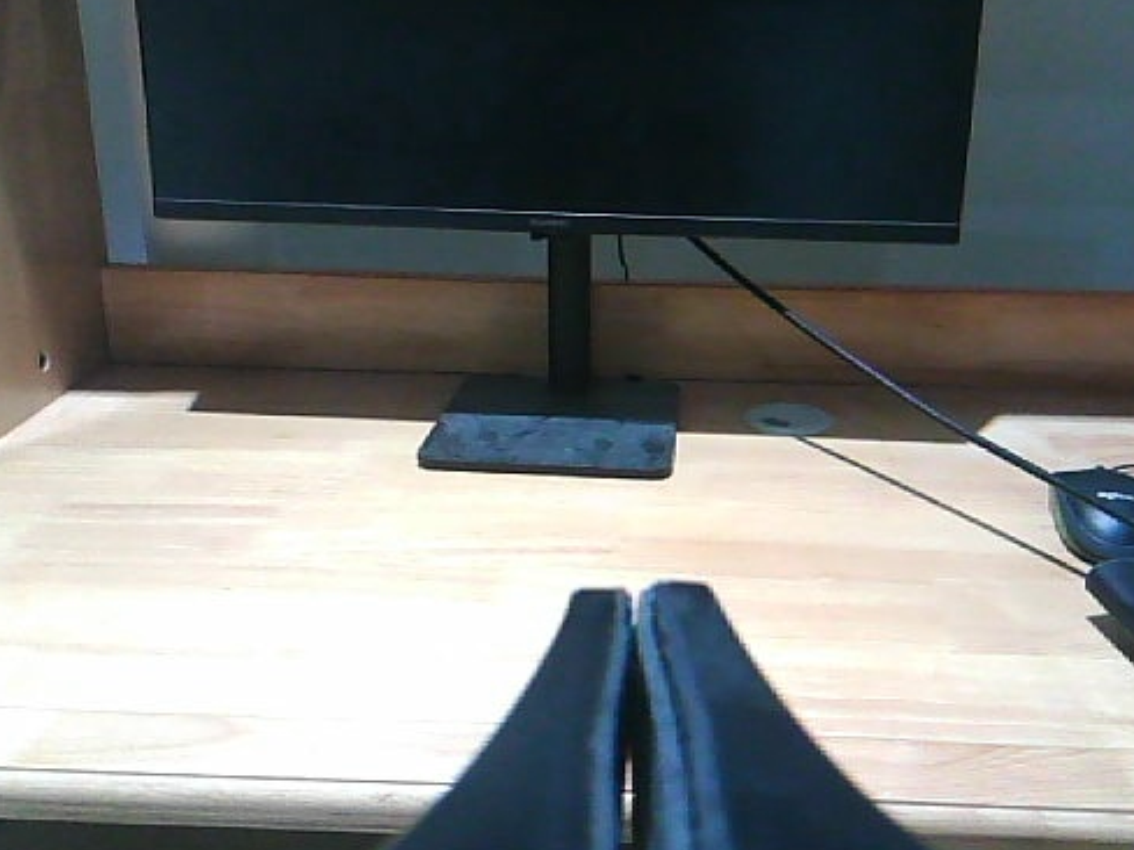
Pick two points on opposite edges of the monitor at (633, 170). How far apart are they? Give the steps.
Actual size ≈ 53.1 cm
Edges: (152, 170), (965, 170)
Apparent size = 965 − 152 = 813 px
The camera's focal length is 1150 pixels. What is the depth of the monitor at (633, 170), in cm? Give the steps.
Depth = focal length × actual size ÷ apparent size = 1150 × 53.1 ÷ 813 = 75.1 cm
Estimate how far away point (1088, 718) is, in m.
0.524
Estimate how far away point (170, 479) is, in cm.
74.4
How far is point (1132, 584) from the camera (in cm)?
57.7
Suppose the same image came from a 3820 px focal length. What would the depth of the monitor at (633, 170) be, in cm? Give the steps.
Depth = focal length × actual size ÷ apparent size = 3820 × 53.1 ÷ 813 = 249.5 cm
